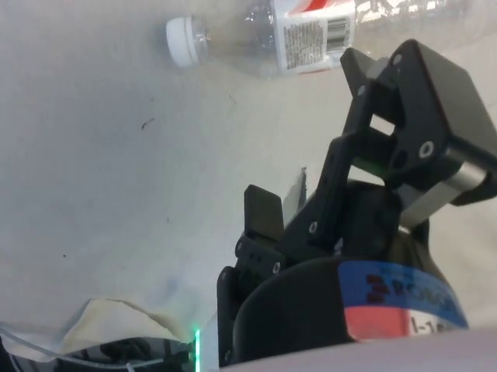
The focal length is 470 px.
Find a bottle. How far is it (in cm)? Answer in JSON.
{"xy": [275, 38], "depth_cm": 30.5}
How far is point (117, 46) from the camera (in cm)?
36.5
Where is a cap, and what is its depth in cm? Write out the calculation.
Location: (180, 36)
Endpoints: (177, 18), (186, 66)
Apparent size = √((186 − 177)² + (66 − 18)²) = 49 px
Real size ≈ 3.2 cm
Depth = focal length × real size / apparent size = 470 × 3.2 / 49 = 30.7 cm
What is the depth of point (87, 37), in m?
0.359
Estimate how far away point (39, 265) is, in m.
0.547
